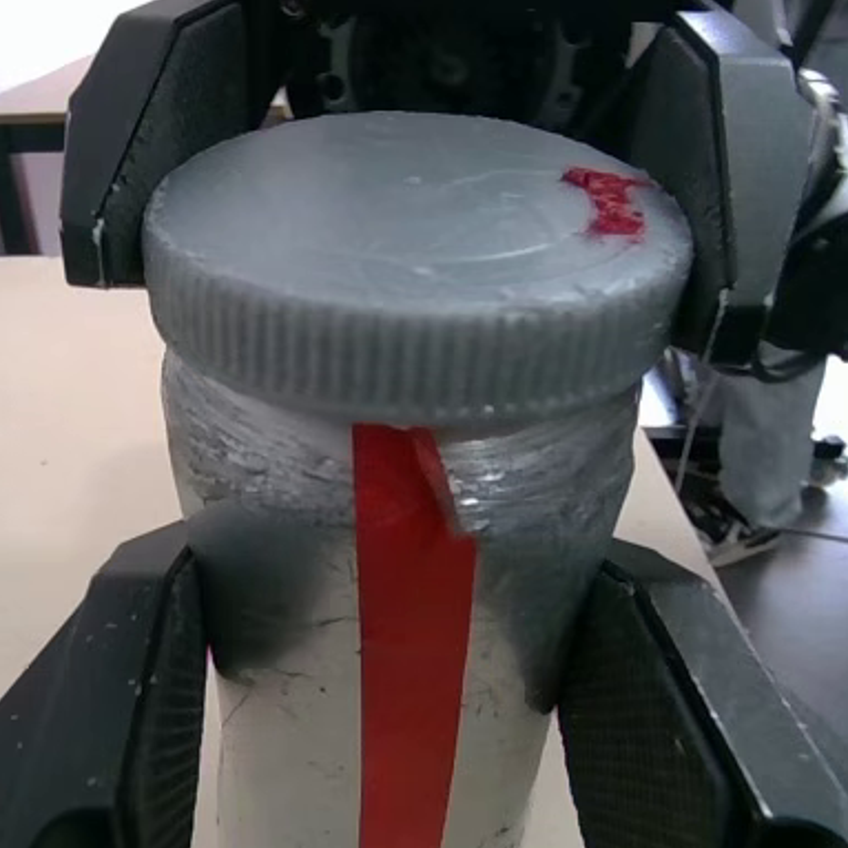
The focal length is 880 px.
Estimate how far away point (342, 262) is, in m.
0.066
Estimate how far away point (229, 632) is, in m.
0.086
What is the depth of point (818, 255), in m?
0.301
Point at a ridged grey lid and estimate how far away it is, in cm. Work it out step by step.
Position in the image: (384, 264)
Edge pixels: (144, 254), (683, 282)
Apparent size = √((683 − 144)² + (282 − 254)²) = 540 px
Physical size ≈ 4.4 cm
Depth = focal length × physical size / apparent size = 880 × 4.4 / 540 = 7.2 cm
